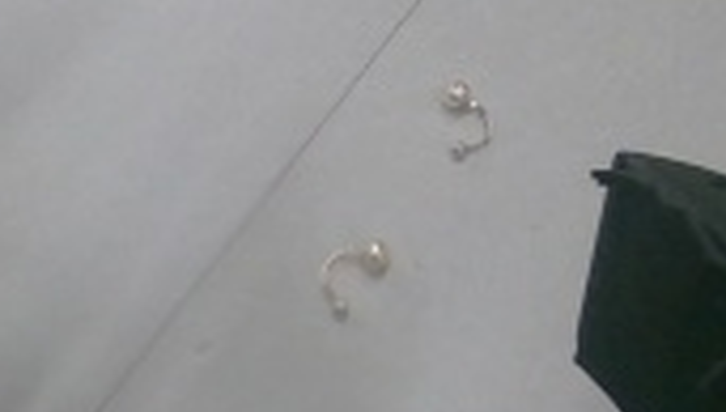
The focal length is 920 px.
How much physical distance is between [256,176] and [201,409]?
1.92 inches

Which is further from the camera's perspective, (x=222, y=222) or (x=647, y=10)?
(x=647, y=10)

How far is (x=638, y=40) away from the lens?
211mm

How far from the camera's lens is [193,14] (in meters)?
0.199

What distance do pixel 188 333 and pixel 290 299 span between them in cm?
2.0

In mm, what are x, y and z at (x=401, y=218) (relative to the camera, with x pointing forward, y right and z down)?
(180, 7, 3)

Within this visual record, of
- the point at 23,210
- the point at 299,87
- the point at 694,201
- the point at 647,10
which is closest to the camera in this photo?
the point at 694,201

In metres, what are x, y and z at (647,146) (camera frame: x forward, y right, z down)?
(0.197, 0.055, -0.011)

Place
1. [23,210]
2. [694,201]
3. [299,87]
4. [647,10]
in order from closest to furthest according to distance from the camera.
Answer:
[694,201] < [23,210] < [299,87] < [647,10]

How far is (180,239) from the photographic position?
0.562ft

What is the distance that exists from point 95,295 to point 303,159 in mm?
49

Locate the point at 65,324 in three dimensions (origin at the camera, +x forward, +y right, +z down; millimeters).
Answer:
(160, -54, 21)

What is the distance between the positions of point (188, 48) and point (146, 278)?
5.4 centimetres

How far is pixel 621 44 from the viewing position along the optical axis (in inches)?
8.25

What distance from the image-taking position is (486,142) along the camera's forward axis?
7.54 inches

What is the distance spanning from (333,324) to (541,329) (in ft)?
0.123

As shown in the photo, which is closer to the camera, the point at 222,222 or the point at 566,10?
the point at 222,222

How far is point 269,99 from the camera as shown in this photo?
0.190 metres

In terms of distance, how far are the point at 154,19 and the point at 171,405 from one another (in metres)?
0.086

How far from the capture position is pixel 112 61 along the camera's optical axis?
190 mm

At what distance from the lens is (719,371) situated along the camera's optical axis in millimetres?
85

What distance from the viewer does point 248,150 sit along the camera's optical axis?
183mm
